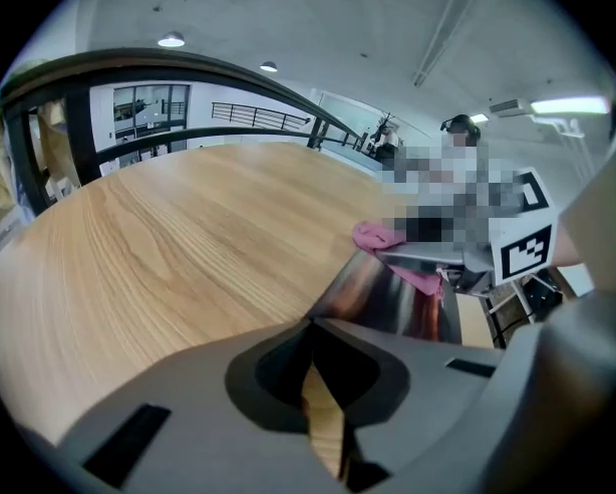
Input: Is it the point at [270, 206] or the cloth at [371, 234] that's closer to the camera?
Output: cloth at [371, 234]
Input: how far away is the point at [212, 334] from the camera in this shot
[millimeters] Number only.
Output: 84
Input: Which is farther out, the point at [368, 109] or the point at [349, 237]?
Output: point at [368, 109]
Input: quick check: the point at [303, 284] or the point at [321, 139] closer to cam?
Output: point at [303, 284]
Input: Guess how far the point at [325, 223] is from the lens. [millimeters] Number only.
Output: 222
